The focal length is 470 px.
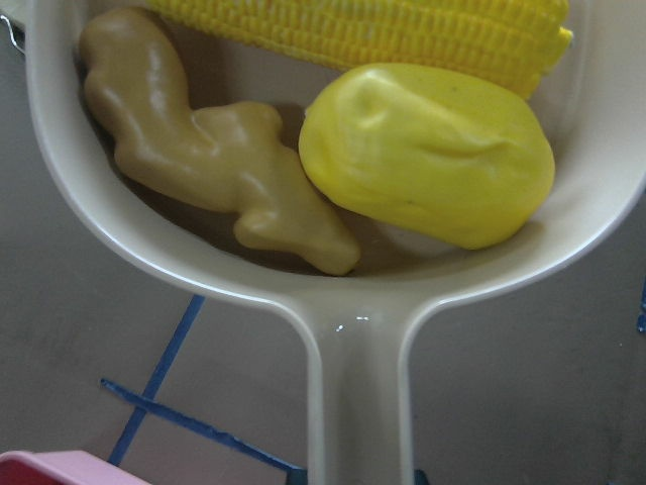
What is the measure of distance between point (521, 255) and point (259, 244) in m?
0.088

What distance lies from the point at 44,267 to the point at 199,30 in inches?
12.19

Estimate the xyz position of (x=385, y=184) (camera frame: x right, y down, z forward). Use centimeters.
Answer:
(1.9, -1.9, 14.4)

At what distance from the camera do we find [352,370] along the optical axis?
127 millimetres

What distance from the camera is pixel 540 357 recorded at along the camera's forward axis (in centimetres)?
43.3

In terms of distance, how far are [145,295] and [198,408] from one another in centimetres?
10.5

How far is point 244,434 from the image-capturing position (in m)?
0.381

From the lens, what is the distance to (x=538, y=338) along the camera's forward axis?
438 millimetres

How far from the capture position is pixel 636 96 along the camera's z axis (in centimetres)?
16.6

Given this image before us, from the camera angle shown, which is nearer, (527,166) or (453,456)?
(527,166)

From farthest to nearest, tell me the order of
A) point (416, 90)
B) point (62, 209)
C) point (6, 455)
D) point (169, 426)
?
1. point (62, 209)
2. point (169, 426)
3. point (6, 455)
4. point (416, 90)

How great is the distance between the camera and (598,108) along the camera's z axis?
17.8 cm

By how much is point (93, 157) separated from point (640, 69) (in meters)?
0.196

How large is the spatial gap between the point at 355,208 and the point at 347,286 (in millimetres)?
27

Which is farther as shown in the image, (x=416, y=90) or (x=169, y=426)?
(x=169, y=426)

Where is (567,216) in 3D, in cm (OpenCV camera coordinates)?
(8.4, -1.0, 16.1)

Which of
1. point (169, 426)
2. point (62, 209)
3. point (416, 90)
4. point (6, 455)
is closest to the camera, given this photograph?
point (416, 90)

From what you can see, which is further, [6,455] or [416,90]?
[6,455]

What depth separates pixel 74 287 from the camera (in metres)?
0.397

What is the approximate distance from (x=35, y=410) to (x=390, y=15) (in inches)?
15.19

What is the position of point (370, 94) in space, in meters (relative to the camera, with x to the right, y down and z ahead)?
(0.014, -0.045, 0.140)

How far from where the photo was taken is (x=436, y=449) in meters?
0.397

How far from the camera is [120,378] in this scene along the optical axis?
381mm
